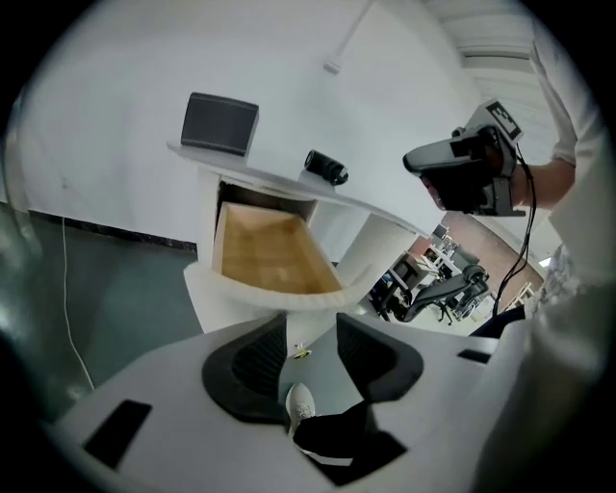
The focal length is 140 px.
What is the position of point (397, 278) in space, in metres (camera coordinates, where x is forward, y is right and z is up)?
(1.005, 0.690, -0.268)

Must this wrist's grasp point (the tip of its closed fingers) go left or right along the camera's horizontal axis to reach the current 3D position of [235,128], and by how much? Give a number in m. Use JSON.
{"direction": "left", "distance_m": 0.129}

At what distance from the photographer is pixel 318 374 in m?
0.584

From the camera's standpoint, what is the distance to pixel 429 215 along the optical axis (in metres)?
1.280

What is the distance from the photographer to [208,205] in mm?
295

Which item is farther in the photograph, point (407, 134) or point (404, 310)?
point (404, 310)

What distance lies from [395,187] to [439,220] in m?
1.027

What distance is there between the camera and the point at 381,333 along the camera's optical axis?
65mm

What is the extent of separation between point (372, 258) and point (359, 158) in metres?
0.601

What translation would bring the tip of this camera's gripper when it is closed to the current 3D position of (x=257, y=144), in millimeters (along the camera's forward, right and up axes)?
(506, -257, 545)

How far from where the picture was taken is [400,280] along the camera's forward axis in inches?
39.62

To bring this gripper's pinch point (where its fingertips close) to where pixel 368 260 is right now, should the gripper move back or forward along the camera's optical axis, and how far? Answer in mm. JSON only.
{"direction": "forward", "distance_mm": 641}

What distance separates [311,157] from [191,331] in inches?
34.73

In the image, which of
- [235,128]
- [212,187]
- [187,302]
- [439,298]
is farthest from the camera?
[439,298]

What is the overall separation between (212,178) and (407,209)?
1421mm

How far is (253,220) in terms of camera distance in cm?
35.3

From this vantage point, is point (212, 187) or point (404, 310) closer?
point (212, 187)

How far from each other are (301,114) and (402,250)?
0.885 metres

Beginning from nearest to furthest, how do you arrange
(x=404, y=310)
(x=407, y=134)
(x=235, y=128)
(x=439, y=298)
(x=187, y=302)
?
(x=235, y=128), (x=187, y=302), (x=407, y=134), (x=439, y=298), (x=404, y=310)

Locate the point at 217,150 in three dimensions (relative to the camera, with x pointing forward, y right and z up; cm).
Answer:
(20.1, -15.7, 16.2)

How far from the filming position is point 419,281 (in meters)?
1.279

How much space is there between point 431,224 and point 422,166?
1832 mm

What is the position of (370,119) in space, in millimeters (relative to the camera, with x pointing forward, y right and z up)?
(645, 358, 716)

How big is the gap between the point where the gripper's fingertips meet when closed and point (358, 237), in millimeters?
753

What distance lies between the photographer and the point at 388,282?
1.227m

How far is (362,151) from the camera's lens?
0.758 metres

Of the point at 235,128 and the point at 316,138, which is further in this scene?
the point at 316,138
